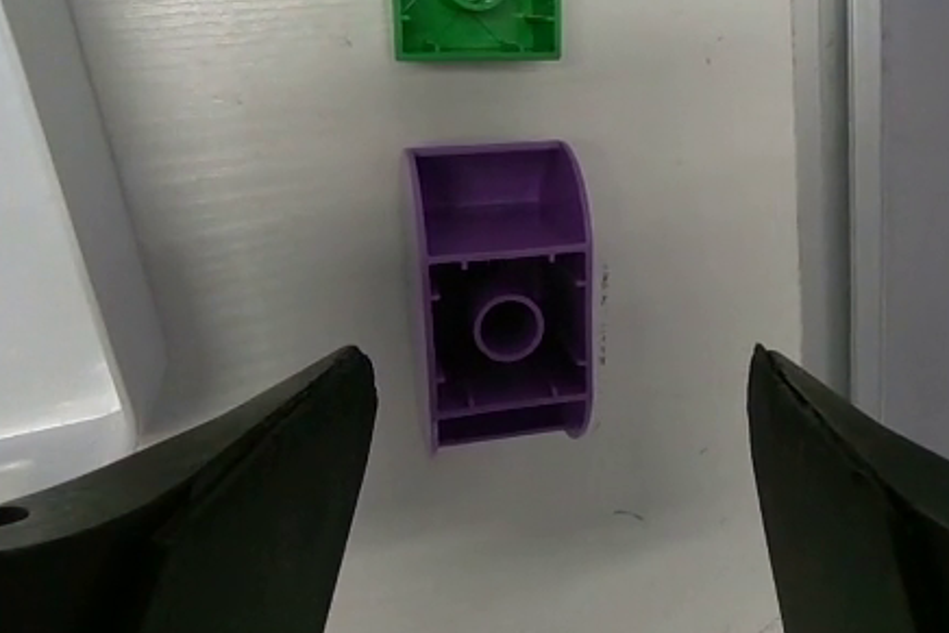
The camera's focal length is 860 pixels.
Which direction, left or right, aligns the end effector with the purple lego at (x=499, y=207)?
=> Left
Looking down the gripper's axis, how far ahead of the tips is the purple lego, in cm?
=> 3.7 cm
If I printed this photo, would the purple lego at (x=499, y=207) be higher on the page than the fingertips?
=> Yes
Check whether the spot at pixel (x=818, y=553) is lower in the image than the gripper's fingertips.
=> Yes
